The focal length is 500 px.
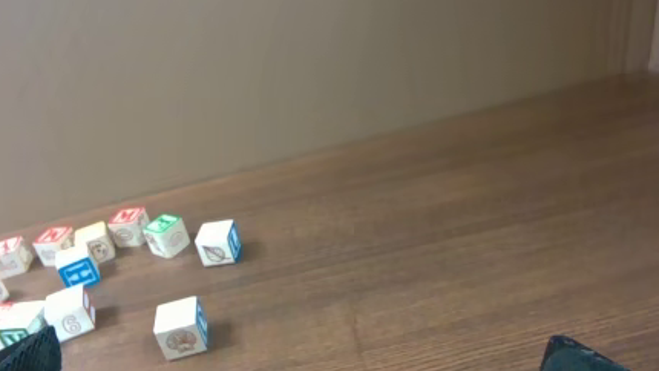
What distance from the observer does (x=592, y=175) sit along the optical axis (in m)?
0.473

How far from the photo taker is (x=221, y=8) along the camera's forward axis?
54.0 centimetres

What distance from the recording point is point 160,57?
550 mm

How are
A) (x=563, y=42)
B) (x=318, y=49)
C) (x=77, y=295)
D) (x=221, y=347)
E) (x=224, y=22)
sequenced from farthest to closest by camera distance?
(x=563, y=42)
(x=318, y=49)
(x=224, y=22)
(x=77, y=295)
(x=221, y=347)

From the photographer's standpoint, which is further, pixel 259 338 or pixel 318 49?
pixel 318 49

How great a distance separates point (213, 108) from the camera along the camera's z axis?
588 mm

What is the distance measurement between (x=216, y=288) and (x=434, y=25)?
39.8 cm

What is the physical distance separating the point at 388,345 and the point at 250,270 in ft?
0.500

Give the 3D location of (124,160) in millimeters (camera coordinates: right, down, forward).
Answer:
(-251, -31, 594)

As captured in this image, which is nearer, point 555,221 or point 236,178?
point 555,221

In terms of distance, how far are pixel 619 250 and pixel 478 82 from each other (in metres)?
0.322

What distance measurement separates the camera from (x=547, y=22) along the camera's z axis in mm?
626

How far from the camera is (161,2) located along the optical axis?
524mm

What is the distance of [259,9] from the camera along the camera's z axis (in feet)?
1.803

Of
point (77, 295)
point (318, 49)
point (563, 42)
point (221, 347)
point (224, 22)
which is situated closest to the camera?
point (221, 347)

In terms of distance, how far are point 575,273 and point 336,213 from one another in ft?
0.709

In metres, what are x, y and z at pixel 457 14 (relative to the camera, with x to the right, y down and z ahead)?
(0.152, -0.204, 0.598)

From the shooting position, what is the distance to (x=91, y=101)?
21.88 inches

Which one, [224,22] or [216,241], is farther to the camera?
[224,22]

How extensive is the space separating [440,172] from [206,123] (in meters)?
0.280

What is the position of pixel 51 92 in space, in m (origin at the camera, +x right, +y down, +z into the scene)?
(-0.316, -0.105, 0.542)

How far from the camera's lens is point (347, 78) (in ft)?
1.989

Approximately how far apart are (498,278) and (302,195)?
0.769 feet
